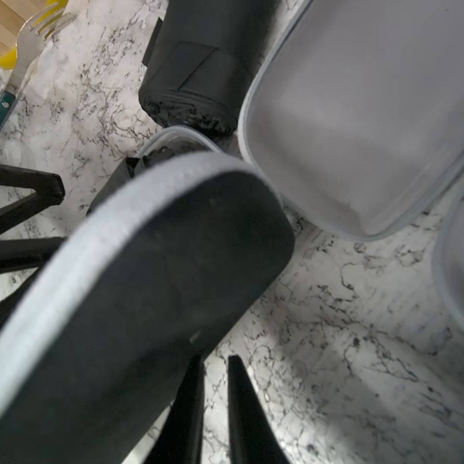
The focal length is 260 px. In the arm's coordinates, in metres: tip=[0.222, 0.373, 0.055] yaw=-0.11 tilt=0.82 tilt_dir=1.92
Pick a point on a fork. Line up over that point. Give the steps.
Fork: pixel (23, 43)
Where the gripper would land: (255, 350)
Gap right in the picture ≈ -0.245 m
Gap up in the picture ≈ 0.272 m
Picture right, in the arm's axes = (cos(yaw), sin(yaw)) = (cos(-0.11), sin(-0.11)) = (0.994, -0.110)
Picture up, in the arm's axes = (-sin(yaw), cos(yaw)) = (0.110, 0.994)
Move = gap right · picture right + gap up · picture up = -0.245 · (0.994, -0.110) + 0.272 · (0.110, 0.994) = (-0.214, 0.297) m
Goal = tip + move = (0.222, 0.373) + (-0.214, 0.297) = (0.008, 0.670) m
Distance to move = √((-0.214)² + 0.297²) = 0.366 m
Lined up before moving (within 0.02 m)? 0.366 ≥ 0.02, so no
